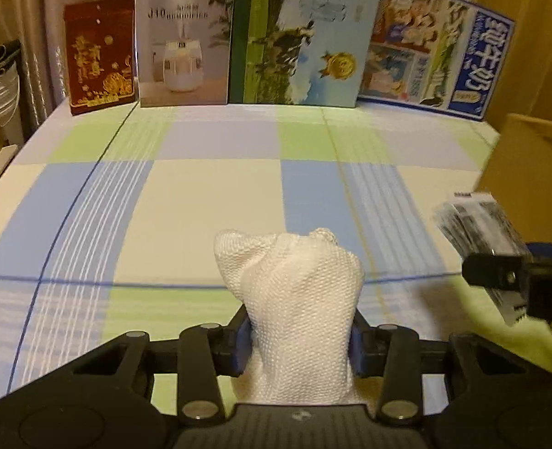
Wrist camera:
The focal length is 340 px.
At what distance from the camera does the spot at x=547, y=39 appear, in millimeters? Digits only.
534
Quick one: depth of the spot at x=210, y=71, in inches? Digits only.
17.4
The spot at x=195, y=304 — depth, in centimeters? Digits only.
24.4
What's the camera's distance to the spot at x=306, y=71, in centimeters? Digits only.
46.4
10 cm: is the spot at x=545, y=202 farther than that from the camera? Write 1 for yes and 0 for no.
1
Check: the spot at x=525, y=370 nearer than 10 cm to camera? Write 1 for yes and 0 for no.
1
